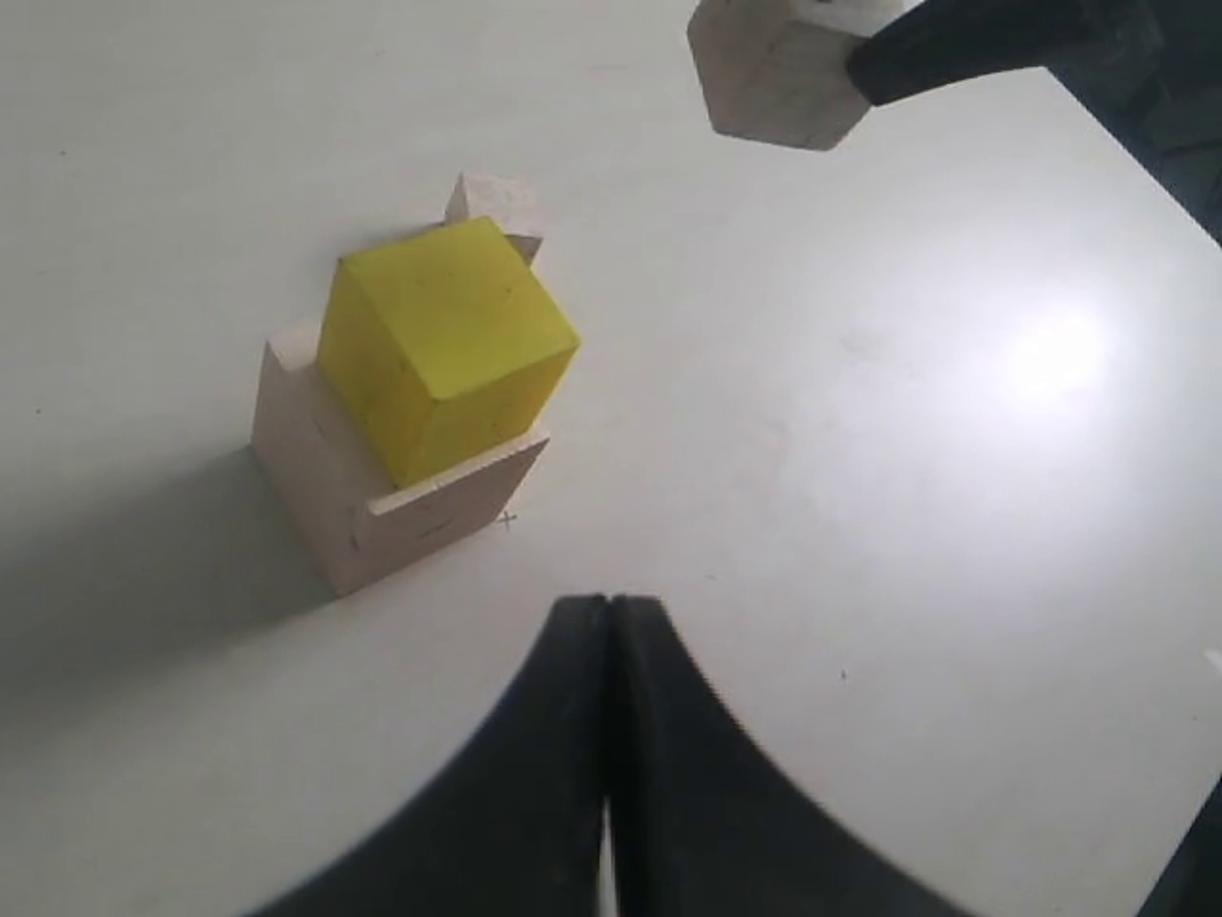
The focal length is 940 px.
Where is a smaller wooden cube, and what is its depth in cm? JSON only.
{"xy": [482, 195], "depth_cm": 46.6}
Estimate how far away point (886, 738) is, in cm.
43.9
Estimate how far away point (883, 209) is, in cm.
65.2
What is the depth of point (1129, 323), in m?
0.691
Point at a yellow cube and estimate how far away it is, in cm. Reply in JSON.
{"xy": [447, 348], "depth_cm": 29.2}
